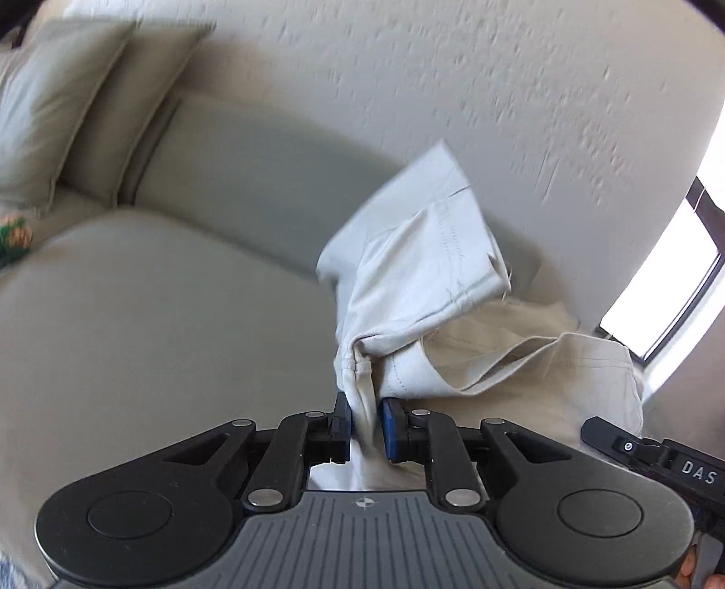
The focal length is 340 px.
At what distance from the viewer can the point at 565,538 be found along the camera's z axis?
4.4 centimetres

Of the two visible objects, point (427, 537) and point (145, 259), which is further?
point (145, 259)

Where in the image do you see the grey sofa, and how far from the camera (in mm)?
(159, 295), 394 mm

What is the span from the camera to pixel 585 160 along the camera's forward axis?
594 millimetres

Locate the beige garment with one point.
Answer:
(417, 272)

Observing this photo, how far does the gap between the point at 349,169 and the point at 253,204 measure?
196mm

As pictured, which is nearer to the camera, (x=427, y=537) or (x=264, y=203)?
(x=427, y=537)

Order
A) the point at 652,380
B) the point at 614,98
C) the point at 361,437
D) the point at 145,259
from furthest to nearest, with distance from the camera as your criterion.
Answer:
the point at 652,380 → the point at 614,98 → the point at 145,259 → the point at 361,437

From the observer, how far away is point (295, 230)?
0.609m

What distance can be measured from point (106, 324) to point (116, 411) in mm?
130

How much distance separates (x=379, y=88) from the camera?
0.594 metres

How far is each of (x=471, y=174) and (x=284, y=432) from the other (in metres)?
0.723

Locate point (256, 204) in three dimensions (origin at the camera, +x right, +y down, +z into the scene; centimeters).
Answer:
(-21.2, -21.9, 59.7)

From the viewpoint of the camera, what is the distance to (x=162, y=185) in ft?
1.900

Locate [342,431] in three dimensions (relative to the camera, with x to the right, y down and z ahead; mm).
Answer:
(-7, 34, 97)

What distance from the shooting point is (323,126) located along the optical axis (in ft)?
2.137

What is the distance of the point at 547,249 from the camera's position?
728 mm

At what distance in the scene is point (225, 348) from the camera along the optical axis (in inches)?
15.08

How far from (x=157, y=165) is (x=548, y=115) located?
863mm
